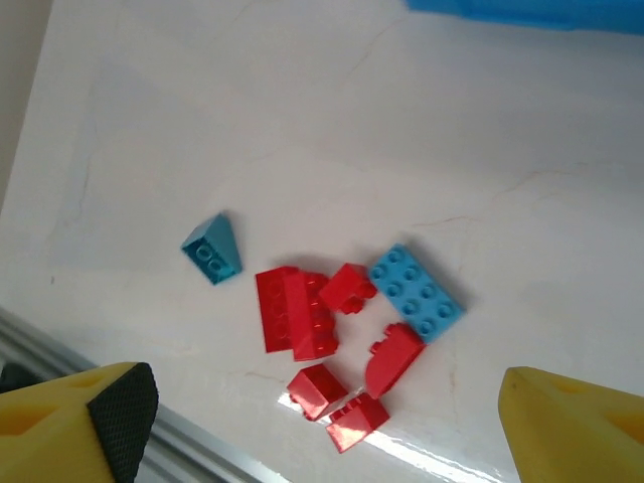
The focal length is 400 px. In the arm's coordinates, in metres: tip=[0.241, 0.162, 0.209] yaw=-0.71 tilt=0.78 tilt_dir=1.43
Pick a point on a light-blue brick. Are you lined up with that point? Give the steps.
Light-blue brick: pixel (416, 292)
Spot straight below the gripper: (461, 336)
Error right in the picture: about -0.024 m
Error up in the picture: about 0.028 m
Picture right, in the arm's axes = (cos(yaw), sin(yaw)) = (cos(-0.71), sin(-0.71)) = (0.758, -0.652)
Picture up, in the arm's axes = (-sin(yaw), cos(yaw)) = (0.652, 0.758)
Move = error right * picture right + error up * picture up = -0.024 * (0.758, -0.652) + 0.028 * (0.652, 0.758) = (0.000, 0.037) m
Goal = tip + move = (0.241, 0.162) + (0.000, 0.037) = (0.241, 0.199) m
Length of the move = sqrt(0.000^2 + 0.037^2) = 0.037 m
Lined up (within 0.02 m)? 0.037 >= 0.02, so no
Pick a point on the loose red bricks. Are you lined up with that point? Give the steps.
Loose red bricks: pixel (302, 314)
Spot straight below the gripper: (461, 336)
Error right in the picture: about -0.105 m
Error up in the picture: about 0.013 m
Picture right, in the arm's axes = (cos(yaw), sin(yaw)) = (cos(-0.71), sin(-0.71)) = (0.758, -0.652)
Picture up, in the arm's axes = (-sin(yaw), cos(yaw)) = (0.652, 0.758)
Move = error right * picture right + error up * picture up = -0.105 * (0.758, -0.652) + 0.013 * (0.652, 0.758) = (-0.071, 0.078) m
Goal = tip + move = (0.241, 0.162) + (-0.071, 0.078) = (0.170, 0.240) m
Length of the move = sqrt((-0.071)^2 + 0.078^2) = 0.105 m
Lined up (within 0.02 m)? 0.105 >= 0.02, so no
